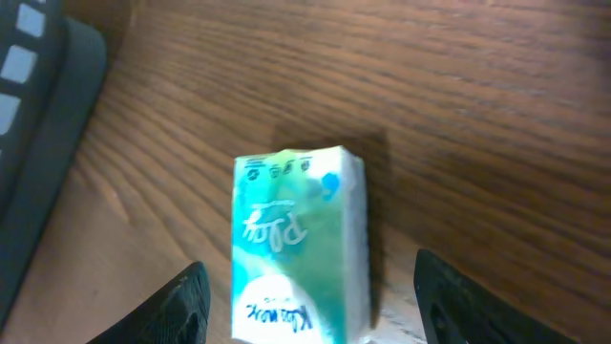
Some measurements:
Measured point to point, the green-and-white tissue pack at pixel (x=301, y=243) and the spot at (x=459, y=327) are 5.6 centimetres apart.
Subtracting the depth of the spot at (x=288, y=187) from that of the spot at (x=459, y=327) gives -4.8 centimetres.
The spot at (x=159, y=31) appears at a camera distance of 21.8 centimetres.
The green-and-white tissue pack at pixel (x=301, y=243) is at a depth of 11.2 centimetres.
